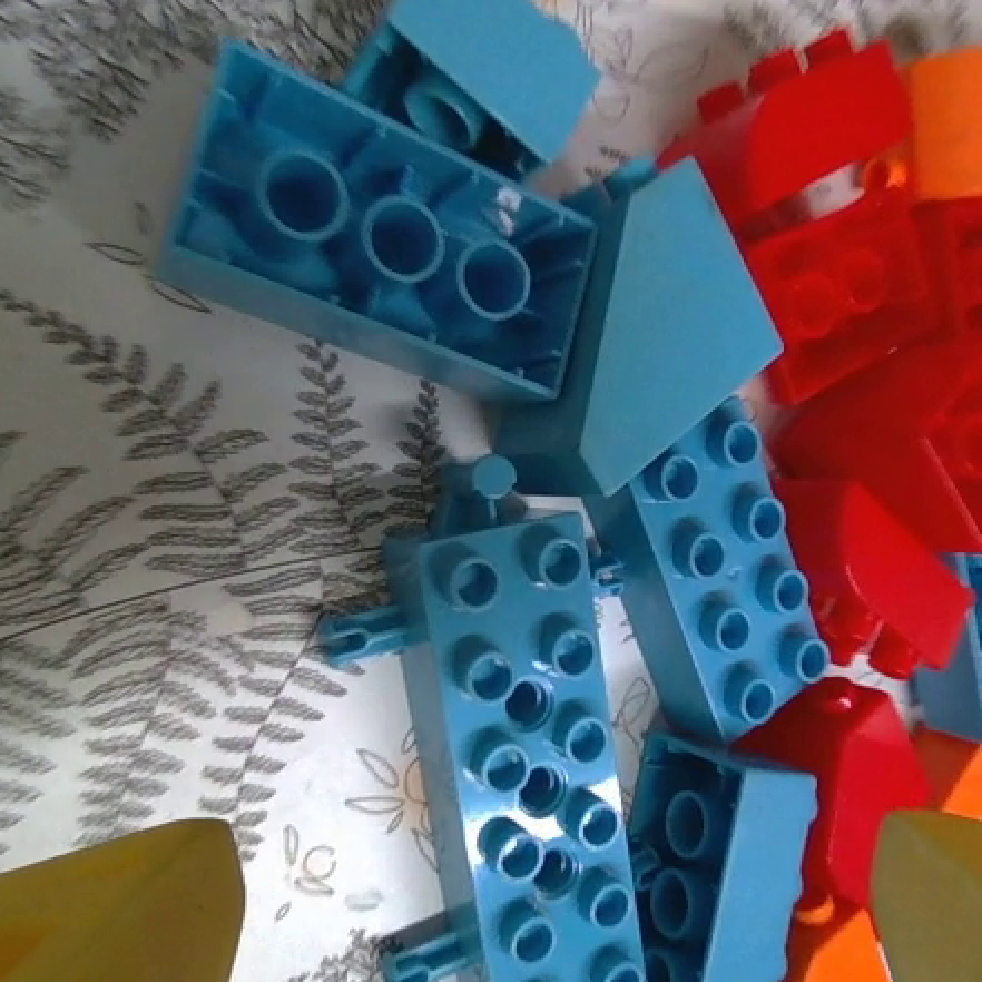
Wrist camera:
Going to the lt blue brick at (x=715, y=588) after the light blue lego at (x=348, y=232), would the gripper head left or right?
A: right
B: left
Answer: A
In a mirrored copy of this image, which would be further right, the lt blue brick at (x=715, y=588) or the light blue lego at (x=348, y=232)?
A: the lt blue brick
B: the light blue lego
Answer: B
